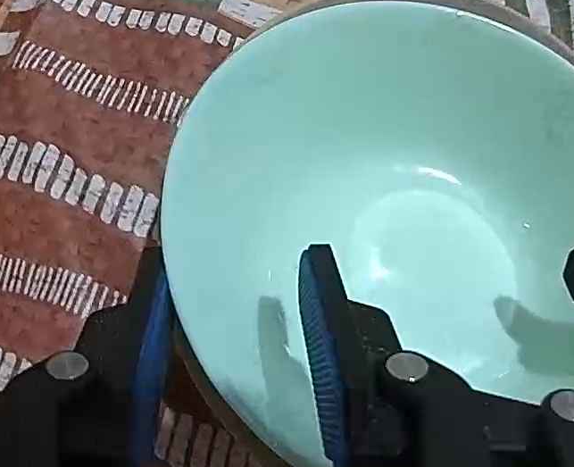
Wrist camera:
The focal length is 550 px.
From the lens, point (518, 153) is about 6.7 in away.
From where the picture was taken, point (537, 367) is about 6.1 in away.
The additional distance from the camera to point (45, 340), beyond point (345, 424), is 3.0 in.
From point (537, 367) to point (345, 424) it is 4.1 in.
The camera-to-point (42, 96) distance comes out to 7.0 in.
